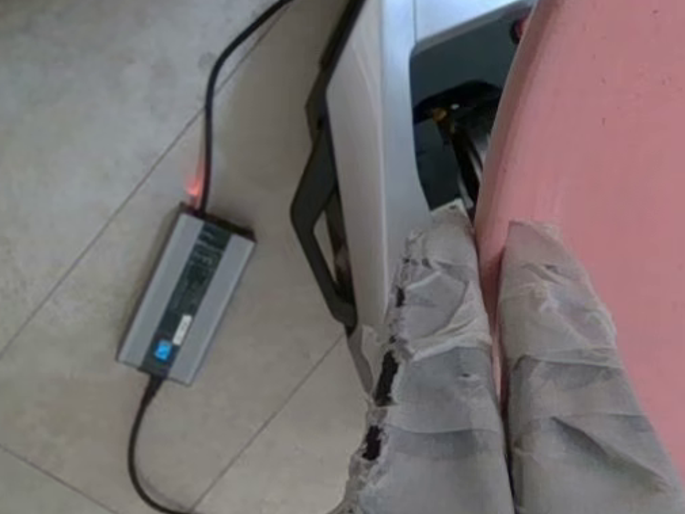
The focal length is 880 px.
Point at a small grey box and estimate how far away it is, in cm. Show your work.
Pixel: (167, 341)
Edges: (152, 374), (219, 221)
Apparent span = sqrt((219 - 152)^2 + (374 - 221)^2) = 167 px
Real span: about 21.3 cm
Distance = focal length * real span / apparent span = 880 * 21.3 / 167 = 112.2 cm
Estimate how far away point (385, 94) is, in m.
0.866
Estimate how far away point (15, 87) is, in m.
1.009
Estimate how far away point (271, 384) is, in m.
1.205
